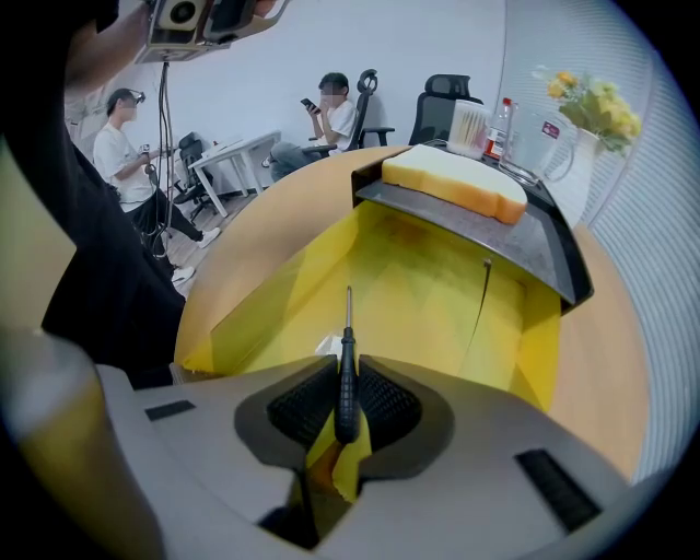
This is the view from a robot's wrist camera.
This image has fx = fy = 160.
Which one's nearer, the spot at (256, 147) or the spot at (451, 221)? spot at (451, 221)
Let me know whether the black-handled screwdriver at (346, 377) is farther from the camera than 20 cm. No.
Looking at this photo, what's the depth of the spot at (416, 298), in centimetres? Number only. 13.7
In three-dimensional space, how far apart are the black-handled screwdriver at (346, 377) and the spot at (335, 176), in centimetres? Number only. 35.0
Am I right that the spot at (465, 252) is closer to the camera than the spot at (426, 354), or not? No.
